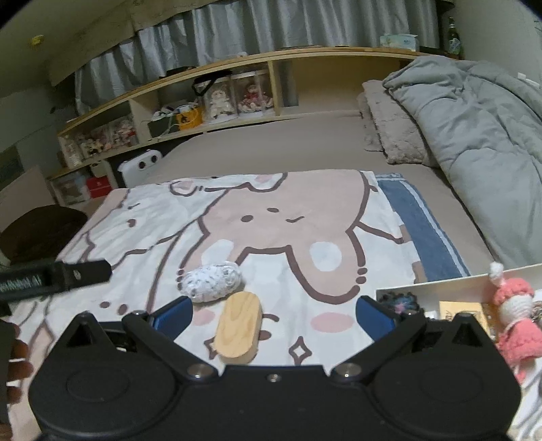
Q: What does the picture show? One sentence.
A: A black gripper faces a bed with a cartoon-print cover, where a wooden block and a crumpled white object lie.
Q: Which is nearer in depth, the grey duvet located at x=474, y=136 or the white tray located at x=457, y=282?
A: Of the grey duvet located at x=474, y=136 and the white tray located at x=457, y=282, the camera is closer to the white tray.
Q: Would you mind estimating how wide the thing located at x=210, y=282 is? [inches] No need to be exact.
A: To grasp the thing located at x=210, y=282, the gripper must open about 2 inches.
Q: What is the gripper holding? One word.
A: Nothing
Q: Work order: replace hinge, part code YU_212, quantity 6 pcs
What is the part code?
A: YU_212
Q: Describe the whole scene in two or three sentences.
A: A bed with a cartoon animal print fills the middle of a room, with a light wooden block and a crumpled white item on it. A white tray on the right holds a pink toy and other small things, near a pale grey-blue quilt. Behind the bed are wooden shelves with assorted items and grey curtains.
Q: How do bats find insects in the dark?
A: Many bats make high-pitched calls and listen for the echoes.
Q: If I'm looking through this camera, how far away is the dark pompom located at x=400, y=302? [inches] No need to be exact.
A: Relative to the camera, the dark pompom located at x=400, y=302 sits at a depth of 8 inches.
